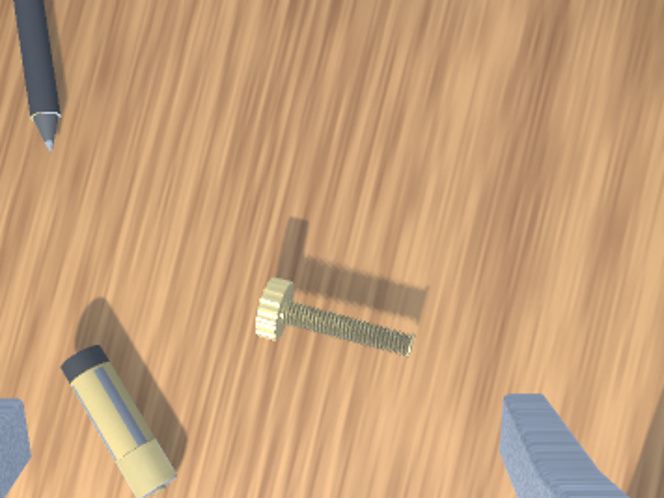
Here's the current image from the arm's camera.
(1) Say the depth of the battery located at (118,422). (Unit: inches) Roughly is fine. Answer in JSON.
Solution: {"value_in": 10}
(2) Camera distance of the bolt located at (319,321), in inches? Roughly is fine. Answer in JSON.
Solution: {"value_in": 10}
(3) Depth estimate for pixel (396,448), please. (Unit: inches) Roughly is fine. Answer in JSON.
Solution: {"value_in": 10}
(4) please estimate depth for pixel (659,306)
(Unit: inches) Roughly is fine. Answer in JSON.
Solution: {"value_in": 10}
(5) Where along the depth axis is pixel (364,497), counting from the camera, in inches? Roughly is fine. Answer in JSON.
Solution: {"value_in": 10}
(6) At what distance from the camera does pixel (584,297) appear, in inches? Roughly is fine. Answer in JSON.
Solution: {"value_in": 10}
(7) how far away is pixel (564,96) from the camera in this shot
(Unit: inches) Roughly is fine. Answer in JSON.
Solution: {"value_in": 10}
